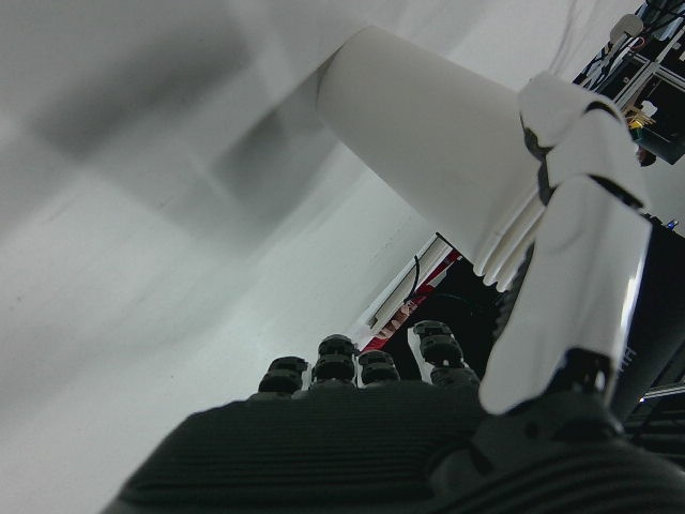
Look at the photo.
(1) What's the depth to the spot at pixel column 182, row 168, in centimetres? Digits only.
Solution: 19.2
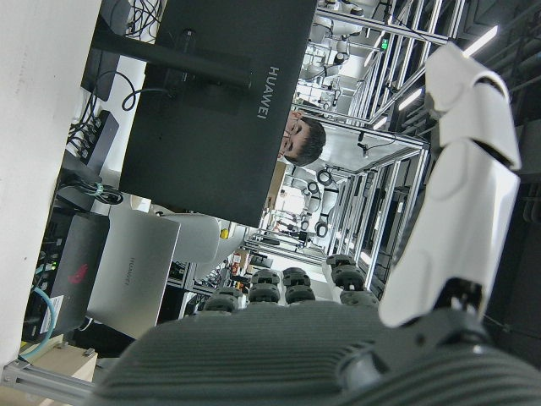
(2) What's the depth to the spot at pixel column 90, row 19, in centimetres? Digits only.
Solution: 62.7
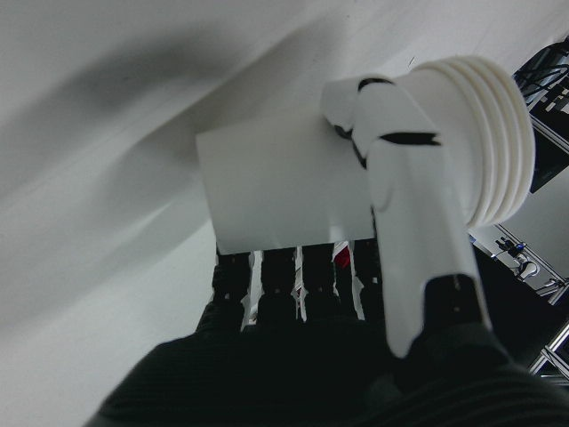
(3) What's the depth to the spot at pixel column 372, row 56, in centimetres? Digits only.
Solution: 25.1
